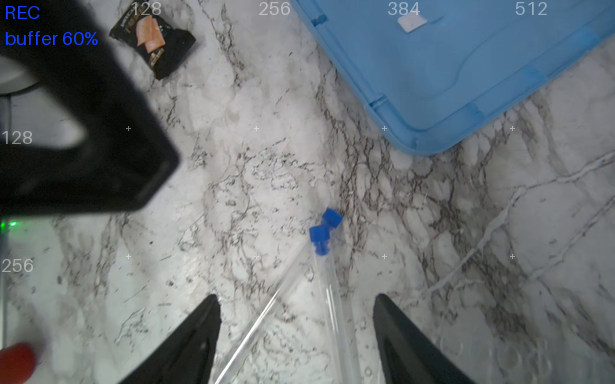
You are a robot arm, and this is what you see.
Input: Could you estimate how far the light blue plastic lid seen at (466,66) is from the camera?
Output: 0.215 meters
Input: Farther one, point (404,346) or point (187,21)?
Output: point (187,21)
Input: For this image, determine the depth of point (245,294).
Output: 0.182 meters
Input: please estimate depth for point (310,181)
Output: 0.200 meters
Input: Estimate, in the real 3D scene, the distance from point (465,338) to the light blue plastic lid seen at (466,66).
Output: 0.233 meters
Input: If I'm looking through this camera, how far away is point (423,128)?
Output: 0.203 meters
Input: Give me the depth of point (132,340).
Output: 0.175 meters
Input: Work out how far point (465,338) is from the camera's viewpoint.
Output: 0.173 meters
